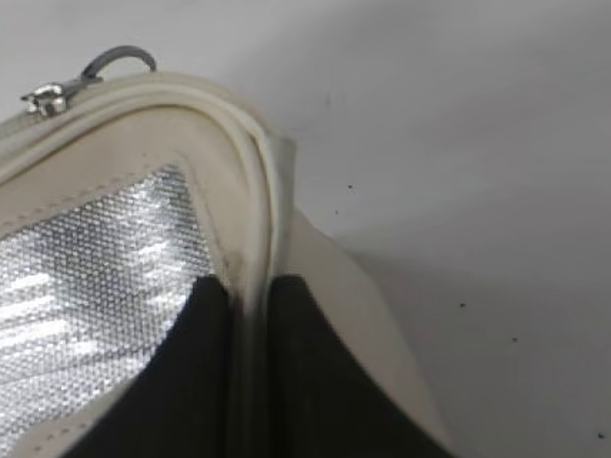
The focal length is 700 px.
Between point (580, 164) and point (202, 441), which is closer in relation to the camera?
point (202, 441)

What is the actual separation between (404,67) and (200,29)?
0.325 feet

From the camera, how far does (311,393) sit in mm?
84

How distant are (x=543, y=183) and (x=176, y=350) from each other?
20.4cm

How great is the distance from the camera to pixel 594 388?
0.245 metres

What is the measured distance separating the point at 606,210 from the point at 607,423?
72 mm

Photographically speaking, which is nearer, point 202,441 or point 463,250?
point 202,441

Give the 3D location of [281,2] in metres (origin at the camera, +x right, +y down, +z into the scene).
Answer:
(-0.011, -0.103, 0.312)

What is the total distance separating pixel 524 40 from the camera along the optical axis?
279mm

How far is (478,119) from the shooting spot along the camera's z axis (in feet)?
0.906

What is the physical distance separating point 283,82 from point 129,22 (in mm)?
90

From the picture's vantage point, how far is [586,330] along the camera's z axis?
0.819 feet

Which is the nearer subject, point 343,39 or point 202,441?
point 202,441

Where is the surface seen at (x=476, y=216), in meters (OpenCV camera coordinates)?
(0.064, -0.005, 0.268)

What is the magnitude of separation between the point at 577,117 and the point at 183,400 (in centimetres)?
22.6

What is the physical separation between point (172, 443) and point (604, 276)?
213mm

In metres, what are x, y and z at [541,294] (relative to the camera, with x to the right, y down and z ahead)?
(0.083, 0.023, 0.256)

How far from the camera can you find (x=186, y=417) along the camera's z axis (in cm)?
7.9

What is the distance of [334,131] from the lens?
0.953 feet

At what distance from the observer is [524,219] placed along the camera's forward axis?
0.865 ft

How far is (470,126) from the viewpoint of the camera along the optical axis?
0.276 metres
